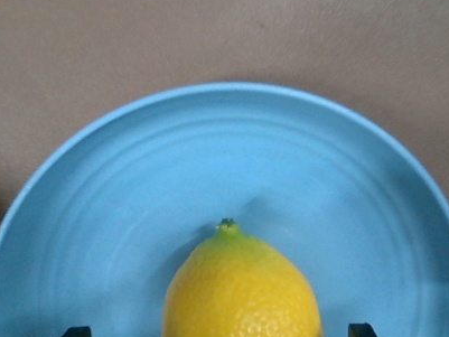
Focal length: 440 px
Which vertical edge of the frame is the closest one to the blue plate at <92, 194>, left or right? -> left
Taking max over x of the image's centre point and the blue plate at <92, 194>, which would be picked, the object or the centre? -> the centre
